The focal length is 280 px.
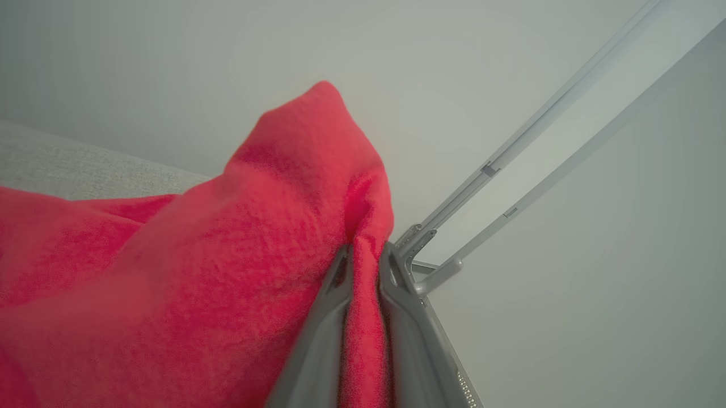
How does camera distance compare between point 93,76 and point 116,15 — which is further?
point 93,76

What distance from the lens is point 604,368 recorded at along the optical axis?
1.627 feet

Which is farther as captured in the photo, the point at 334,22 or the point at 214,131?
the point at 214,131

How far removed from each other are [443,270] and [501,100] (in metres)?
0.468

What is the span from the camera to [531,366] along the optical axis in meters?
0.601

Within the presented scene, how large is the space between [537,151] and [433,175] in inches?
10.38

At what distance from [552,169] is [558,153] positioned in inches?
1.55

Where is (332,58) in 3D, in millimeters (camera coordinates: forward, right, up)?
(468, -49, 282)

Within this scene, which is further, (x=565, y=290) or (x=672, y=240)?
(x=565, y=290)

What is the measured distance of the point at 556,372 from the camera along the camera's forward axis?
556 mm

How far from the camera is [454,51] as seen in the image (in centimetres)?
51.4

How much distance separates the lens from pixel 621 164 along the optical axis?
1.803 ft

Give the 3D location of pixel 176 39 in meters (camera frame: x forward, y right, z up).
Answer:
(0.392, -0.266, 0.269)

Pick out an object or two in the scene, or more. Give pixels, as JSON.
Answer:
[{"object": "garment", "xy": [226, 255]}]

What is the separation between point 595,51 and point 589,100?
0.100 m

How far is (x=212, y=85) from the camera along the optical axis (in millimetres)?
450

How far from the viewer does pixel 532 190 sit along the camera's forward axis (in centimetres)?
68.8

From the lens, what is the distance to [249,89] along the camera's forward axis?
18.43 inches
